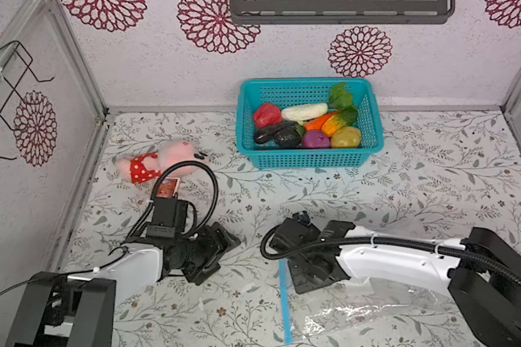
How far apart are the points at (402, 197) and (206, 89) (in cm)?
61.4
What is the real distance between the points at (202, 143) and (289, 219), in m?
0.520
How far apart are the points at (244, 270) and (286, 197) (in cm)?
21.0
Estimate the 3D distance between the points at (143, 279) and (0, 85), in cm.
48.9
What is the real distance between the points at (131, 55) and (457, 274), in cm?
97.5
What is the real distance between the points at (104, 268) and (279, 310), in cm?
43.8
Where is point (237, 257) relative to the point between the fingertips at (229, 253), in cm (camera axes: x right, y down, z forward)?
1.5, 1.4, 2.2
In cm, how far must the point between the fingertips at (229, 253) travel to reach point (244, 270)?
4.8
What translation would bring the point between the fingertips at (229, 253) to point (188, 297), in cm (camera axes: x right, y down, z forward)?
-8.0, 8.1, -3.5
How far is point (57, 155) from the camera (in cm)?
106.0
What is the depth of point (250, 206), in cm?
103.3
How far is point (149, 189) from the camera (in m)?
1.065
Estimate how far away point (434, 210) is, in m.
1.036
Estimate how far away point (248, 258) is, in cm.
95.0
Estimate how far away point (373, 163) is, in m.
1.116
